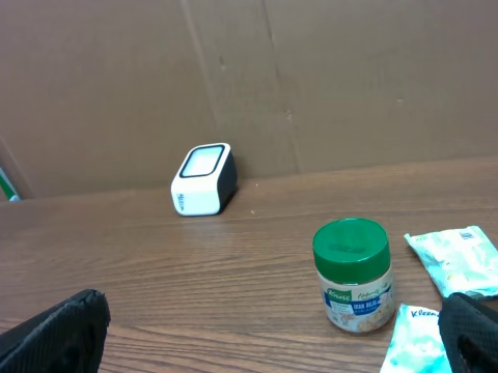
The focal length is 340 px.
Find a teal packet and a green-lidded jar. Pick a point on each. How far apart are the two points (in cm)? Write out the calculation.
Teal packet: pixel (467, 267), depth ≈ 30.7 cm
Green-lidded jar: pixel (350, 242), depth ≈ 28.5 cm
Gap in the image plane ≈ 11.6 cm
Depth gap = 30.7 − 28.5 = 2.2 cm
Distance = √(gap in the image plane² + depth gap²) = √(11.6² + 2.2²) = 11.8 cm
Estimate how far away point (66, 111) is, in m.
0.749
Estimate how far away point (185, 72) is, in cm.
62.5
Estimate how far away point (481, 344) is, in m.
0.076
